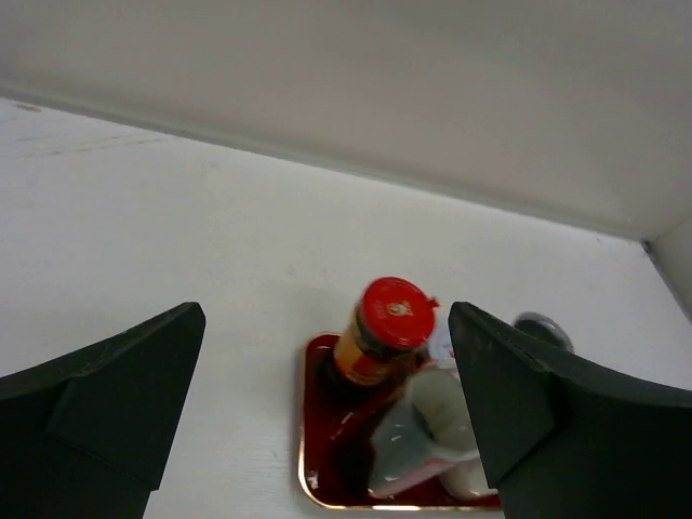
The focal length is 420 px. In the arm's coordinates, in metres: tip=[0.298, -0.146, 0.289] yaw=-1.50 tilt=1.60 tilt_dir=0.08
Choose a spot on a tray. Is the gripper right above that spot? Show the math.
Tray: at (332, 426)
Going straight down, the gripper lands at: (226, 495)
Gap right in the picture ≈ 0.089 m
Gap up in the picture ≈ 0.066 m
Picture right, in the arm's axes = (cos(yaw), sin(yaw)) = (cos(-1.50), sin(-1.50)) = (0.071, -0.997)
Picture up, in the arm's axes = (-sin(yaw), cos(yaw)) = (0.997, 0.071)
Move = gap right * picture right + gap up * picture up = 0.089 * (0.071, -0.997) + 0.066 * (0.997, 0.071) = (0.072, -0.084) m
Goal = tip + move = (0.298, -0.146) + (0.072, -0.084) = (0.370, -0.230) m
Length of the move = sqrt(0.072^2 + (-0.084)^2) = 0.111 m
Lined up (within 0.02 m)? 0.111 >= 0.02, so no
